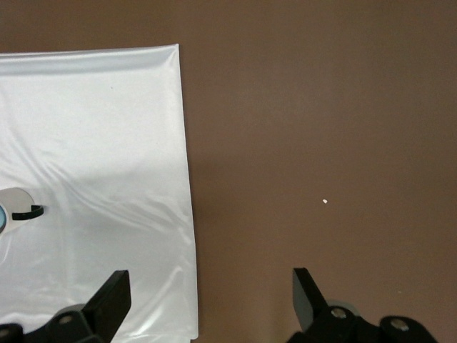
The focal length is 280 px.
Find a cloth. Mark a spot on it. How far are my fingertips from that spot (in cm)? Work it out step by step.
Where the fingertips would meet: at (212, 273), depth ≈ 16.4 cm
Cloth: at (93, 139), depth ≈ 59.6 cm
Forward = object depth − fingertip depth = 59.6 − 16.4 = 43.2 cm
Right of the fingertips ≈ -28.6 cm
Down from the fingertips ≈ -13.1 cm
Total distance = √(forward² + right² + down²) = √(43.2² + (-28.6)² + (-13.1)²) = 53.4 cm
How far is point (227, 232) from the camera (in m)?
0.628
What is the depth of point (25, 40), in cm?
56.5
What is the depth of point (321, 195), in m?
0.613
